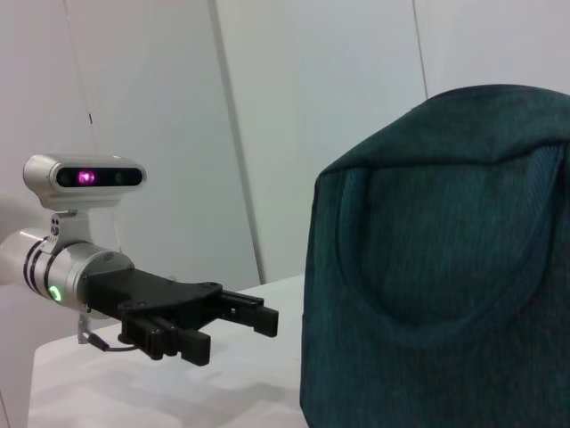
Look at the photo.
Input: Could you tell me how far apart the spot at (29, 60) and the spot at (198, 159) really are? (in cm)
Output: 47.2
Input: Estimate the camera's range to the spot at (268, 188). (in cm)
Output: 136.4
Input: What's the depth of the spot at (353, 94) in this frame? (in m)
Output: 0.918
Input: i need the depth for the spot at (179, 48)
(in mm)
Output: 1438
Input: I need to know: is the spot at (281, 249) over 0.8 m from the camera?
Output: Yep.
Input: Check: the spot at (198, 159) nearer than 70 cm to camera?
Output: Nope.
